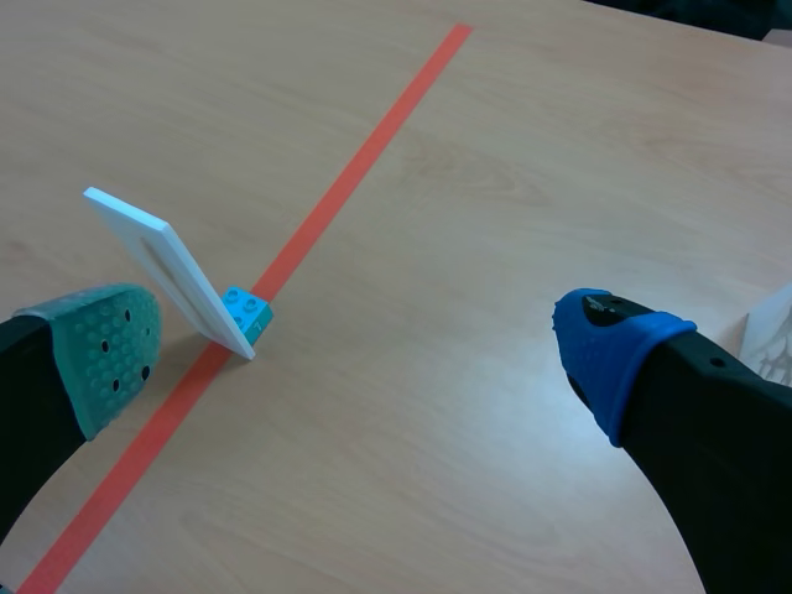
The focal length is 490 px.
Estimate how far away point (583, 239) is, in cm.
38.8
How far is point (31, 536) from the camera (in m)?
0.294
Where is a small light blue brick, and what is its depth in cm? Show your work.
Location: (251, 312)
Opposite edges: (233, 286), (263, 329)
Apparent span = sqrt((263 - 233)**2 + (329 - 286)**2) = 52 px
True span ~ 3.8 cm
Distance from the camera = focal length * true span / apparent span = 490 * 3.8 / 52 = 35.8 cm
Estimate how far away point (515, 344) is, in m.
0.346
